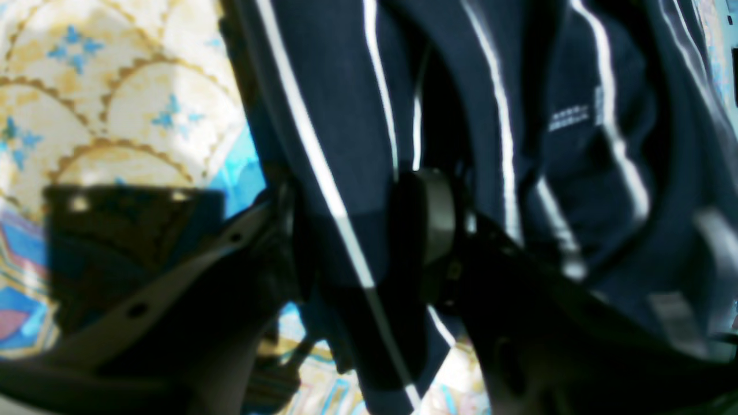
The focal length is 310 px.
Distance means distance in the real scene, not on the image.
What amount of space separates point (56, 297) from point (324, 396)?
0.09 meters

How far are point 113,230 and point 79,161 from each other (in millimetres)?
20

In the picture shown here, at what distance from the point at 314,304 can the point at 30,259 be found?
0.08m

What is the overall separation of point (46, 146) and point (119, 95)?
0.02 metres

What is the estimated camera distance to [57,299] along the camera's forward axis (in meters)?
0.08

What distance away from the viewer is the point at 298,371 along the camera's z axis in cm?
12.0

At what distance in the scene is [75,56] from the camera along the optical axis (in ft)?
0.26

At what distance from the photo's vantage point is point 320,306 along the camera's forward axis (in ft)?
0.40

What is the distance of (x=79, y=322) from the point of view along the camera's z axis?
84 millimetres

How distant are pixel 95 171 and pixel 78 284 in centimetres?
3.1

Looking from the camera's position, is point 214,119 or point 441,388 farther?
point 441,388

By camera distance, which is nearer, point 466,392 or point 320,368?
point 320,368

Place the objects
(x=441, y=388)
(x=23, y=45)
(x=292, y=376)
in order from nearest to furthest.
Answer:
1. (x=23, y=45)
2. (x=292, y=376)
3. (x=441, y=388)

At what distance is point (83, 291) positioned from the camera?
0.278 feet

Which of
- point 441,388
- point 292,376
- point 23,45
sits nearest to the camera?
point 23,45

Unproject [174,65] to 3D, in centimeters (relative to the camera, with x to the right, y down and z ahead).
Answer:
(-5.8, -4.2, 9.0)

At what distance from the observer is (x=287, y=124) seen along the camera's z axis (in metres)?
0.09

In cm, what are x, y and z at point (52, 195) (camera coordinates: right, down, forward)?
(-8.4, -0.4, 8.0)

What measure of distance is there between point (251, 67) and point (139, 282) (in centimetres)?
7.3

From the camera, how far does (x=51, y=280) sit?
81 mm

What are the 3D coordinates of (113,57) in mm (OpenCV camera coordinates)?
(-71, -41, 83)

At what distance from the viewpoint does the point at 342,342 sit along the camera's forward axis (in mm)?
126
